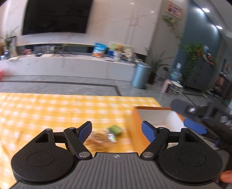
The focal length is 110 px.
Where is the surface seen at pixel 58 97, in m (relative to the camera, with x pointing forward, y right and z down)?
(0.488, -0.286, 0.000)

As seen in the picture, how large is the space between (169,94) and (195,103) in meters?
0.685

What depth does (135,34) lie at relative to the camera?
161.6 cm

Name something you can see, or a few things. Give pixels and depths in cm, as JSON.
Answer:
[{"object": "orange box", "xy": [136, 130], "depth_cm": 34.2}, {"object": "snack bag", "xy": [101, 139], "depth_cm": 33.0}, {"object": "yellow checked tablecloth", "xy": [58, 110], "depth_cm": 41.7}]

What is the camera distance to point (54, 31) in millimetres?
1212

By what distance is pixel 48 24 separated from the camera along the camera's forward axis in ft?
3.657

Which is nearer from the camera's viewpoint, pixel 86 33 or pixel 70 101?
pixel 70 101

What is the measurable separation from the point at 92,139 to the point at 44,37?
179.9cm

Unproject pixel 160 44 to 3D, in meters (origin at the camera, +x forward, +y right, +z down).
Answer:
(1.816, 0.852, -1.028)

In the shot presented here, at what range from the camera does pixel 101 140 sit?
32.8cm

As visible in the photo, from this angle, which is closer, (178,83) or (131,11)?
(131,11)

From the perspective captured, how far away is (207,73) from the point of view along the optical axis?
2154mm

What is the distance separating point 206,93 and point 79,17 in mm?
3962

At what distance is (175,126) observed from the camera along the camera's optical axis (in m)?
0.415

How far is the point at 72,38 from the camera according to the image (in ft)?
4.652

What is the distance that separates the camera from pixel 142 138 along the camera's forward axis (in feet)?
0.980

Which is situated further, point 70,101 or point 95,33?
point 95,33

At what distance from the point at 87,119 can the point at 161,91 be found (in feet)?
5.541
